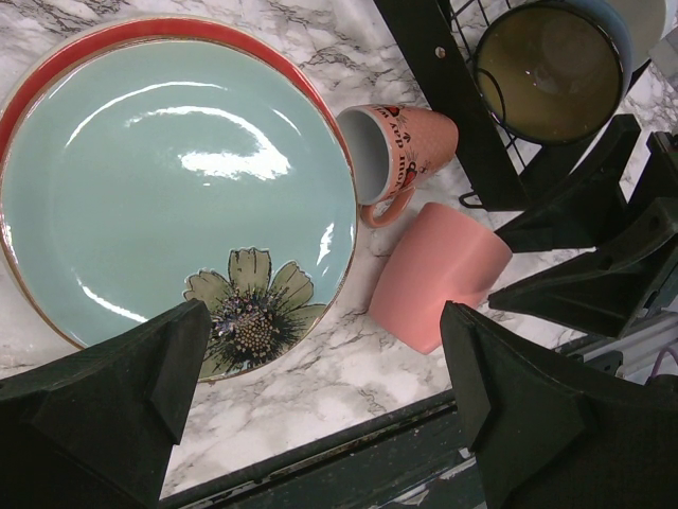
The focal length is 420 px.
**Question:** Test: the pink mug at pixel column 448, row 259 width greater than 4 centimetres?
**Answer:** yep

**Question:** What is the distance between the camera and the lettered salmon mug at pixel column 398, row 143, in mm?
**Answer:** roughly 274 millimetres

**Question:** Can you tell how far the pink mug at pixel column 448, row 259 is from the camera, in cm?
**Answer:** roughly 29.9 centimetres

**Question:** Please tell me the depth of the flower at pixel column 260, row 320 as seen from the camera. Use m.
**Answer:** roughly 0.276 metres

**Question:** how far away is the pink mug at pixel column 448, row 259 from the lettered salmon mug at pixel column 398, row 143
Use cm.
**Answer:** roughly 8.9 centimetres

